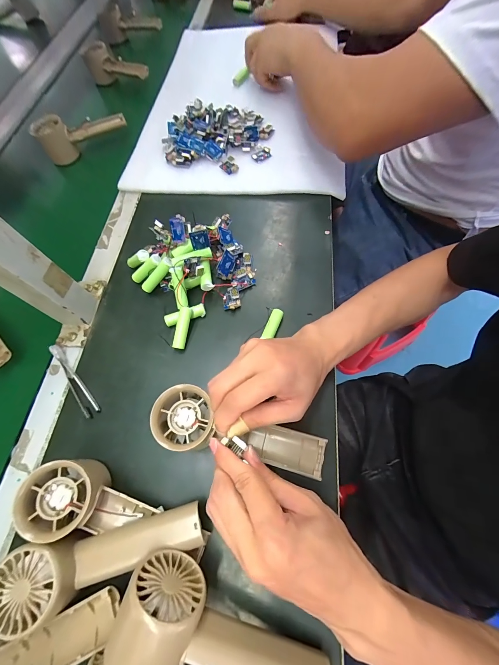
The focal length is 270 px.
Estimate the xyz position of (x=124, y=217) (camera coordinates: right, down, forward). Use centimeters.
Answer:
(-19.8, -18.2, 43.4)

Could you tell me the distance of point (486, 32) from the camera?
23.8 centimetres

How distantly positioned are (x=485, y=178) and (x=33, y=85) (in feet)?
4.397

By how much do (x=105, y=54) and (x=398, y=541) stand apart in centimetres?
104.0

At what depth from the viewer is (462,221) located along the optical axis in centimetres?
48.0

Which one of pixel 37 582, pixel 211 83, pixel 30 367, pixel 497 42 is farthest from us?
pixel 211 83

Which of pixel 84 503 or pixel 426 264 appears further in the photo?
pixel 426 264

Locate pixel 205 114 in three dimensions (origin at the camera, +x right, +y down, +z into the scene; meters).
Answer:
(-0.074, -0.366, 0.457)

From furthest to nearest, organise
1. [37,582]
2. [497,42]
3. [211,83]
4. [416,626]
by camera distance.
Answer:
[211,83] > [497,42] > [37,582] > [416,626]

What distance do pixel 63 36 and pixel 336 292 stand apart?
45.66 inches

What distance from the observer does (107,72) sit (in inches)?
23.50

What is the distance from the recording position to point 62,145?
0.490 metres

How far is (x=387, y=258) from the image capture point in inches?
21.50

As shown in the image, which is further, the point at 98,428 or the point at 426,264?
the point at 426,264

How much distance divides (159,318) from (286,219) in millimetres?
229

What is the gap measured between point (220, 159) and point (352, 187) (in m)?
0.340

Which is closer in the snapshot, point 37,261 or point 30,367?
point 37,261

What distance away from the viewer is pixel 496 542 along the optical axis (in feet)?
0.997

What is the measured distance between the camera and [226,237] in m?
0.357

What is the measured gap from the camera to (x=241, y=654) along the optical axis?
188mm

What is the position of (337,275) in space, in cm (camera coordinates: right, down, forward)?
(18.1, -11.7, 55.9)

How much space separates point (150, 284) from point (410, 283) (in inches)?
12.35

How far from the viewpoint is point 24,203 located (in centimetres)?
149.0
